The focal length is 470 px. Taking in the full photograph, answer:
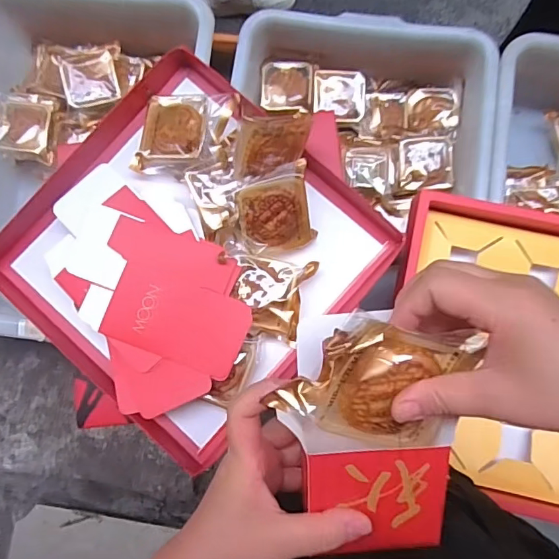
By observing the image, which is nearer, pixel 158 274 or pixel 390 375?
pixel 390 375

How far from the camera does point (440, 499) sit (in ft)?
0.960

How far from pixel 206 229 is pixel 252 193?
0.246 ft

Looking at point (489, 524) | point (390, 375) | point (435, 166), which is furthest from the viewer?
point (435, 166)

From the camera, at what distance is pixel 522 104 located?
79.2 centimetres

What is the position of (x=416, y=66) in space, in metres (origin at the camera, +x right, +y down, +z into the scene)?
(0.215, -0.334, 0.729)

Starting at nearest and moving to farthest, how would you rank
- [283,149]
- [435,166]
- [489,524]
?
1. [489,524]
2. [283,149]
3. [435,166]

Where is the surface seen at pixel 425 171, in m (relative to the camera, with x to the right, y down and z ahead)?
(0.220, -0.163, 0.700)

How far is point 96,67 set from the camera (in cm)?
71.5

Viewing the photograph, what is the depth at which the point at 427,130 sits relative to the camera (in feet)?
2.409

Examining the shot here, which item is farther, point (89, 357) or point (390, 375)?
point (89, 357)

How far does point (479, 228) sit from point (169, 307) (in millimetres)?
392

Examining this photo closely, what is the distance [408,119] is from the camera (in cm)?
75.2

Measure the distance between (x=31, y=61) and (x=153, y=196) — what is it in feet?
1.458

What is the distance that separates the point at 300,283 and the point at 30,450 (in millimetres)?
1034

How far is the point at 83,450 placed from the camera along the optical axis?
118.1 centimetres

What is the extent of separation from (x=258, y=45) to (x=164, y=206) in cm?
32.2

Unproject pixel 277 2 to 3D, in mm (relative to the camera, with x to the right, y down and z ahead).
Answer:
(-7, -855, 1435)

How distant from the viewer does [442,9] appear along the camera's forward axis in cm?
146.2

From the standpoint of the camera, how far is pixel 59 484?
111.8cm

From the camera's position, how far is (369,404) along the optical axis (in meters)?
0.270

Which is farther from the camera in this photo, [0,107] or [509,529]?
[0,107]

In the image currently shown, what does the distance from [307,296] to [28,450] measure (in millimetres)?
1034
